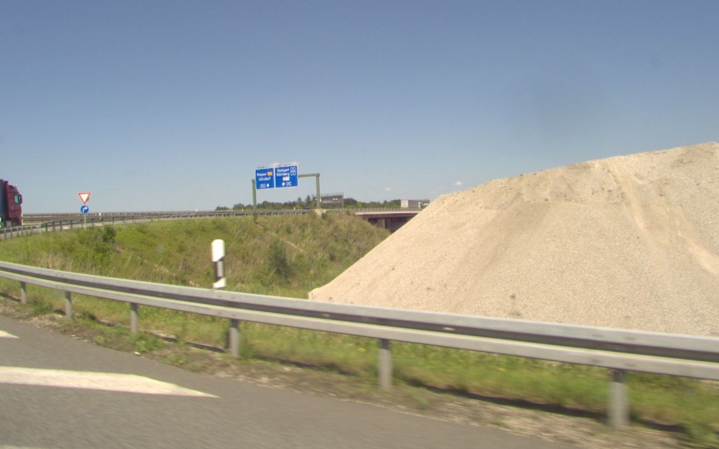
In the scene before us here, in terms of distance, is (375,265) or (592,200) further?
(375,265)

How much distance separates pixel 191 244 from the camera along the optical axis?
55447mm

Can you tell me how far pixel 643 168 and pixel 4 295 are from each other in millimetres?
31598

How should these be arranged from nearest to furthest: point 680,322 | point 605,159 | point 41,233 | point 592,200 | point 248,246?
point 680,322, point 592,200, point 605,159, point 41,233, point 248,246

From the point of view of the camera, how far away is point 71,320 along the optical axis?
801 centimetres

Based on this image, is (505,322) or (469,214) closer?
(505,322)

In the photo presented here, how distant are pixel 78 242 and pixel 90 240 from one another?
2.55 feet

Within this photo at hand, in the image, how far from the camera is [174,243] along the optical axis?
53.2 meters

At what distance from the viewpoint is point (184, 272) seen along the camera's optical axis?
4177 cm

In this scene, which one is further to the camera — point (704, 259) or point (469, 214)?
point (469, 214)

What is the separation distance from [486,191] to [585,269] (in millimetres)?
11011

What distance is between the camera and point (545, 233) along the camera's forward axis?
2834cm

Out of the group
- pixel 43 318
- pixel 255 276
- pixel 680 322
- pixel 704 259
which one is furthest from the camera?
pixel 255 276

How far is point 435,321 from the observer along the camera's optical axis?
1048 inches

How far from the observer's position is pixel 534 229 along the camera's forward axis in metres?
29.1

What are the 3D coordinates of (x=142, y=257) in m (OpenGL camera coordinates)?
(-16.96, -2.47, -39.87)

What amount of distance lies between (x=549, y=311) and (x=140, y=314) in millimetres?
19804

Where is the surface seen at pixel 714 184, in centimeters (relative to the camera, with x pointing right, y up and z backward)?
(1849, 201, -2879)

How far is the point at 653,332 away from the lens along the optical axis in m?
22.0

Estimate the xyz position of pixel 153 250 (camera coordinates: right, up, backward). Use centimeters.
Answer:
(-1863, -225, -4618)

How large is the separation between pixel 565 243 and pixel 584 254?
122 centimetres

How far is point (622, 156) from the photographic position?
3215 cm

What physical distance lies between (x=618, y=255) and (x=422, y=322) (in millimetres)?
9766
